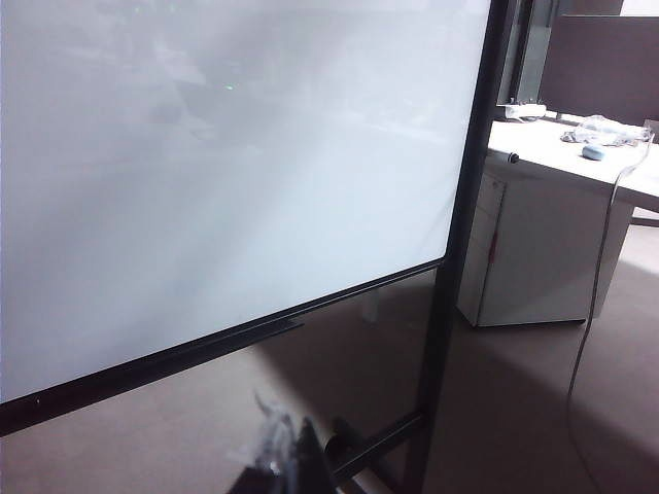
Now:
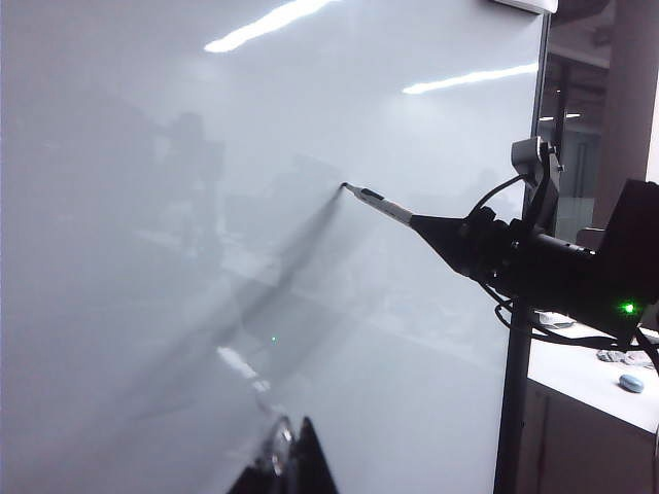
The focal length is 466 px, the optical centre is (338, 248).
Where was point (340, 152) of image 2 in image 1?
out of view
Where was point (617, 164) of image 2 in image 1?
out of view
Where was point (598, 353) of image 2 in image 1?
[562, 135]
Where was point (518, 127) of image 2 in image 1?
out of view
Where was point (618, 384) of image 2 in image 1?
[580, 155]
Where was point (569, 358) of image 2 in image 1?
[533, 139]
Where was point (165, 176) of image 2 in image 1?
out of view
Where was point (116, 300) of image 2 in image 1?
out of view
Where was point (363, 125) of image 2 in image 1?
out of view
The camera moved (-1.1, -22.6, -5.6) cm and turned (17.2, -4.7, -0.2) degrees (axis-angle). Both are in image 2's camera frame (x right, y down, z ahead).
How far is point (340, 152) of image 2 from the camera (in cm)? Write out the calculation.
Same point in image 1: out of view, so can't triangulate
Estimated depth ≈ 50.7 cm
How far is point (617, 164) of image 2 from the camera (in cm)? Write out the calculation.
Same point in image 1: out of view, so can't triangulate
Estimated depth ≈ 202.8 cm
